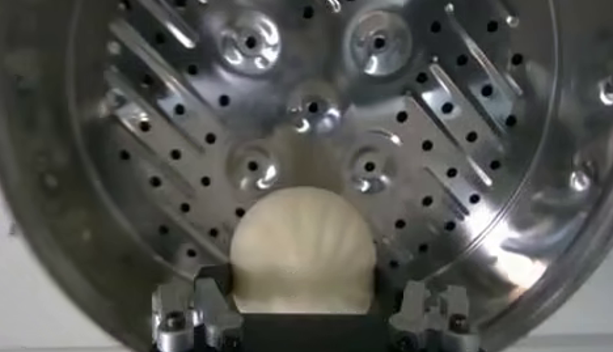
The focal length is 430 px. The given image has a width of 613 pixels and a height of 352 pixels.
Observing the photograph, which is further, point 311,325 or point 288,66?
point 288,66

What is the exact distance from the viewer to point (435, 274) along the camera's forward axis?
0.949 feet

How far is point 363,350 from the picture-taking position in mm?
146

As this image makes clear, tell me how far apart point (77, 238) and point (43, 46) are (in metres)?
0.100

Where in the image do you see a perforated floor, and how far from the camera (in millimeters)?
(384, 126), 259 millimeters

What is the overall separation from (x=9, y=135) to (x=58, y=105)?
0.125ft

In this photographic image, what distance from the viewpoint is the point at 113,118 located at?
0.250 metres

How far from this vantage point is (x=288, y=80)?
247mm

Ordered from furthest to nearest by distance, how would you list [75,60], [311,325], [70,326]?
[70,326] → [75,60] → [311,325]

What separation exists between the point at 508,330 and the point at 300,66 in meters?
0.178

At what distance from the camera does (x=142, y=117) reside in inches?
9.87

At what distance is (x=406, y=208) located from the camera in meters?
0.277

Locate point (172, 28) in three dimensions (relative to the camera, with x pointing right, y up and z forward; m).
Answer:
(-0.075, 0.082, 0.234)

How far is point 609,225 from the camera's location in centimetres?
20.8

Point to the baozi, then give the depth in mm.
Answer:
(301, 250), 216 mm

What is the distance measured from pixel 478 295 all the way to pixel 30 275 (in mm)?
445

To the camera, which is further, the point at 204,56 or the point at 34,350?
the point at 34,350

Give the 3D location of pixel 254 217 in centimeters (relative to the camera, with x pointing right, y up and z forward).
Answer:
(-2.8, -2.2, 22.6)

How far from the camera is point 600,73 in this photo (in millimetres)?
218
